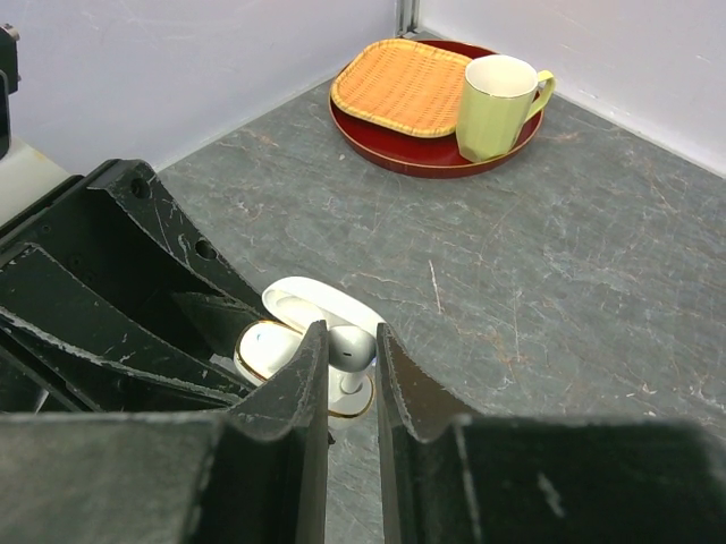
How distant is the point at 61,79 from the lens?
514 mm

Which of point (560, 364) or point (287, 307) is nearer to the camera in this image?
point (287, 307)

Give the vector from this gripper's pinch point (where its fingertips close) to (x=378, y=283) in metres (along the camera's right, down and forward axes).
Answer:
(0.021, -0.009, 0.333)

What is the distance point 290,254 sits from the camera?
50.7 centimetres

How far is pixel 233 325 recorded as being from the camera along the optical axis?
0.603ft

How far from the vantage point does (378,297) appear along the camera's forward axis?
0.47 meters

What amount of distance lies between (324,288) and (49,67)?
0.54 meters

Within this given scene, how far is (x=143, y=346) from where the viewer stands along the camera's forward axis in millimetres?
150

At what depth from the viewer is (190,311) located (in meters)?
0.19

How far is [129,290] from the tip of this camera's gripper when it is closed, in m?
0.10

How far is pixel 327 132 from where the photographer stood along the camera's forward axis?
630mm

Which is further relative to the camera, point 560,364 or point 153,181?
point 560,364

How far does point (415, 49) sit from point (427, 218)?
0.33m

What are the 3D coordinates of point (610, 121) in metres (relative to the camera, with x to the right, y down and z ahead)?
(0.357, -0.216, 0.628)

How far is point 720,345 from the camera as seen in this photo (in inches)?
17.02

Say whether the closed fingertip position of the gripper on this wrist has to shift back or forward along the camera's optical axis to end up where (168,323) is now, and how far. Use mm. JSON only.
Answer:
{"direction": "forward", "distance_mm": 42}

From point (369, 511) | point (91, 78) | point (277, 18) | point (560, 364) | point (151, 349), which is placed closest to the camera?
point (151, 349)

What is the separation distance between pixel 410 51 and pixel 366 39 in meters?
0.15

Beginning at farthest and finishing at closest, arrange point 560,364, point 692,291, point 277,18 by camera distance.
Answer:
point 277,18
point 692,291
point 560,364

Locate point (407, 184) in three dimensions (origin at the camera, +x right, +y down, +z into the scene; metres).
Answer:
(0.060, -0.113, 0.567)

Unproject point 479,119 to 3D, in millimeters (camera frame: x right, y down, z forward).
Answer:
(137, -177, 511)

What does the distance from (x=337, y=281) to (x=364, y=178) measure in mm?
162

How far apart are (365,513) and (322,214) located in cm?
32.8

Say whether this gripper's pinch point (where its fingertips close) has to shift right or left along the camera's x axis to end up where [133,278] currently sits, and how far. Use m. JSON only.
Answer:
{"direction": "left", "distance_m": 0.090}

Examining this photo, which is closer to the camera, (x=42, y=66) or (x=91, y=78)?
(x=42, y=66)

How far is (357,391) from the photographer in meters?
0.16

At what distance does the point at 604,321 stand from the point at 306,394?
0.45 meters
